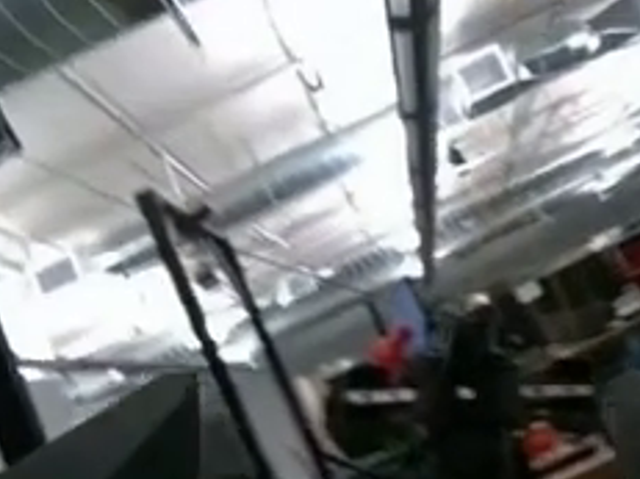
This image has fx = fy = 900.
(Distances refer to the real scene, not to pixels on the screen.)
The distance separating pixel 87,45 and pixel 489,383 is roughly 2574 mm.
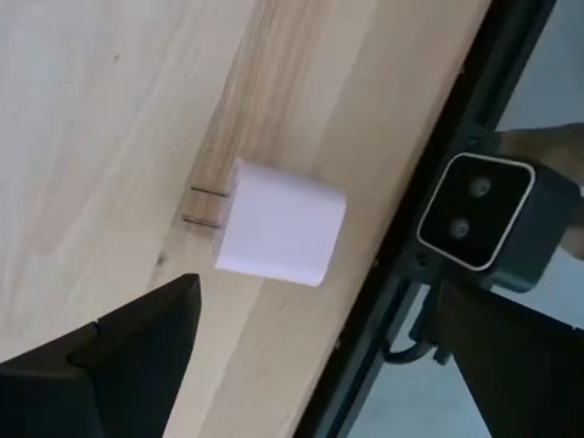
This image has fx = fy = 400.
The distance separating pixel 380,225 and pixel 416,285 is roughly 36 mm.
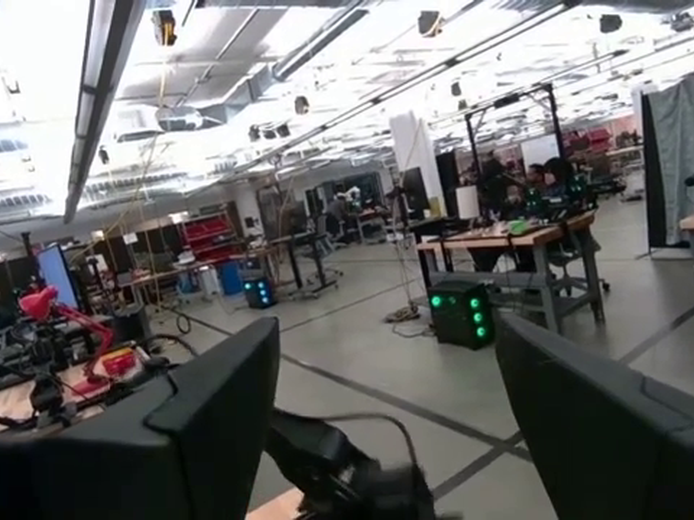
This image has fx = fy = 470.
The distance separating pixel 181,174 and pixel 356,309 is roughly 2597 mm.
